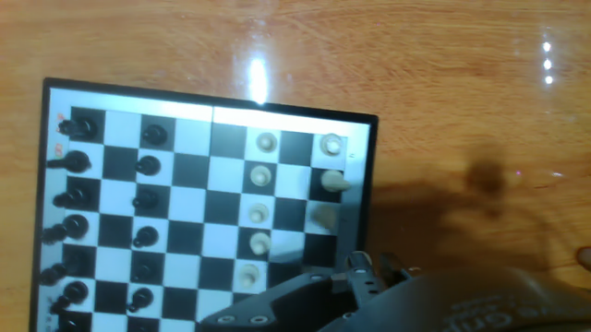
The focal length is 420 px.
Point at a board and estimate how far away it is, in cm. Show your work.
Position in the image: (198, 254)
Opposite edges: (37, 204), (365, 227)
Size in pixels = √((365 - 37)² + (227 - 204)²) = 329 px
Actual size ≈ 21.7 cm
Distance from the camera = focal length × actual size / size in pixels = 420 × 21.7 / 329 = 27.7 cm
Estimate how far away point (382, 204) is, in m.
0.30
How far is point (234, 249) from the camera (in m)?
0.28
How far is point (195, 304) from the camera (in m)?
0.28
